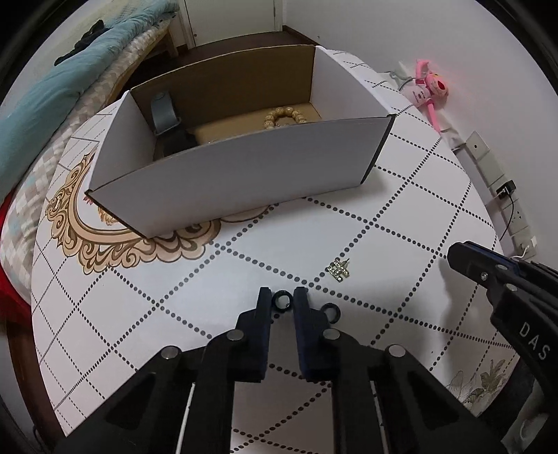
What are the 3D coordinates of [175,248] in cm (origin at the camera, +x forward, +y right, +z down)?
(14.2, -7.6, 0.8)

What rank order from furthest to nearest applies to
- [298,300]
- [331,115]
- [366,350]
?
1. [331,115]
2. [298,300]
3. [366,350]

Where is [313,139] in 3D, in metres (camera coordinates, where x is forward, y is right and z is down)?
(0.100, 0.017, -0.049)

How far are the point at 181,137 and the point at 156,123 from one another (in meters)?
0.024

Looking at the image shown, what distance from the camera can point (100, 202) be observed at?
89 mm

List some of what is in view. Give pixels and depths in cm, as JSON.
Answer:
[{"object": "beads", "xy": [284, 117], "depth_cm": 18.5}]

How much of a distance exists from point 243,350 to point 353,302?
8.4 cm

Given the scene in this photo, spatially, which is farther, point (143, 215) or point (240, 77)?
point (240, 77)

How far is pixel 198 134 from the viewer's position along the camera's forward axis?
0.180 metres

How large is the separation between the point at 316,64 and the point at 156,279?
22.5 centimetres

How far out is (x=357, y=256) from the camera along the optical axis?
0.453ft

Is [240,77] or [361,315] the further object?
[240,77]

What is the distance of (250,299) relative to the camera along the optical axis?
0.425ft

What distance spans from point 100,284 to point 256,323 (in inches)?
5.91

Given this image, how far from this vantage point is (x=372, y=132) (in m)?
0.102

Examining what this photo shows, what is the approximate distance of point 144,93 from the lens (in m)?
0.128

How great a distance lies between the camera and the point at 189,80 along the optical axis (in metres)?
0.137

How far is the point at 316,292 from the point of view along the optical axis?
130mm
